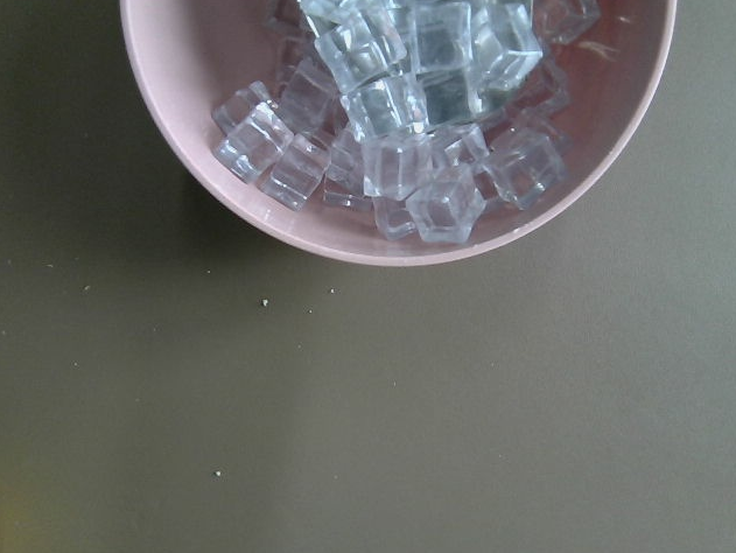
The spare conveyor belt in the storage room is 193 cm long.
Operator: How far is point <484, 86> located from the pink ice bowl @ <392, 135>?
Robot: 4.0 centimeters
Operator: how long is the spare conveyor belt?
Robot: 193 cm
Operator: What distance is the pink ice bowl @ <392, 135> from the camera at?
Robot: 21.4 centimeters
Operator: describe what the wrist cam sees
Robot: A pink bowl holding a pile of clear, ice-like cubes sits at the top of the frame, partly cut off by the edge. The surface under it is a plain grey-brown with a few small pale crumbs scattered on it.
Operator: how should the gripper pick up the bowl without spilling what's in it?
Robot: Grip the rim, keep it level
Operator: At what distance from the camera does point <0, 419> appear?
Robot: 30.6 centimeters
